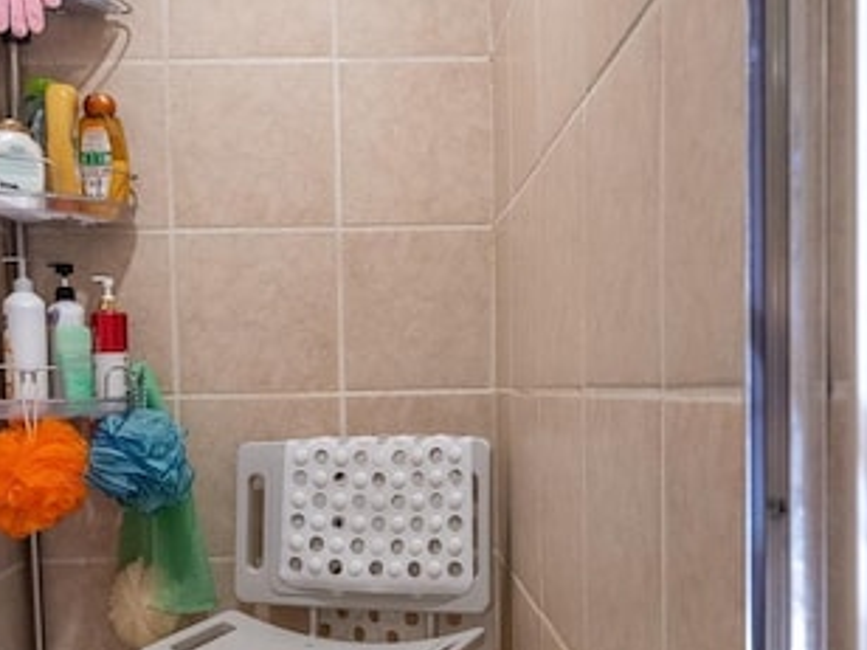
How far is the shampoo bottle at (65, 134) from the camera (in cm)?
163.8
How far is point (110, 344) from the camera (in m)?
1.677
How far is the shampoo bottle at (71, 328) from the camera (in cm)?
163.4
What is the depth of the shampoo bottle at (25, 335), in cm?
158.3
